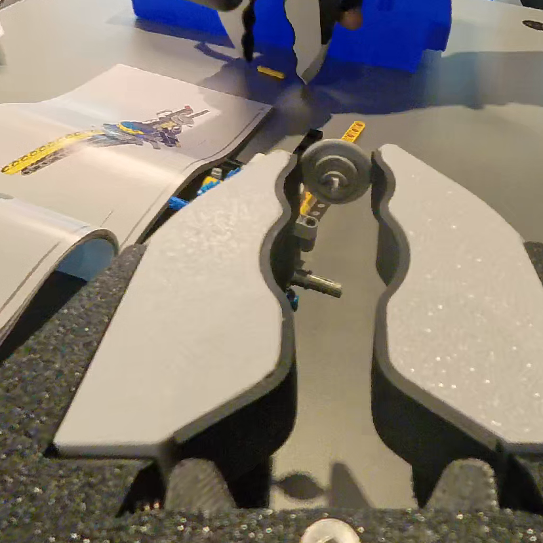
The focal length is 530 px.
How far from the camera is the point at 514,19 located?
0.58 meters

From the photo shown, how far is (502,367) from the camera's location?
7.1 cm

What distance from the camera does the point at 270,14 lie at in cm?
42.2

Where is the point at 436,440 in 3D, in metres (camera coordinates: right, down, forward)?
(0.022, 0.021, 0.070)

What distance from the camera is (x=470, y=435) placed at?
0.214 feet

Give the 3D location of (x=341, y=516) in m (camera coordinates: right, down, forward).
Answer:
(0.008, 0.024, 0.057)

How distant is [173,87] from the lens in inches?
15.02

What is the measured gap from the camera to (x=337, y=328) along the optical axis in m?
0.24

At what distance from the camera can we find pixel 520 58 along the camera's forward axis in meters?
0.49

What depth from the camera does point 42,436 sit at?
0.07m

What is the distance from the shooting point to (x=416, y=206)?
10.0cm
